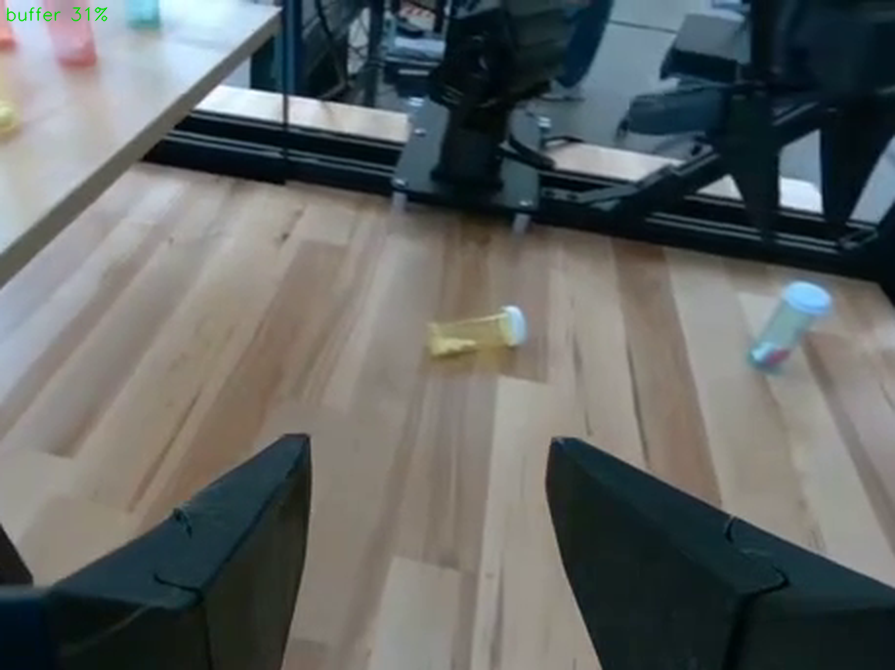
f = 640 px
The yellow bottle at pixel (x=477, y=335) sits 0.317 m from the gripper's fingertips.
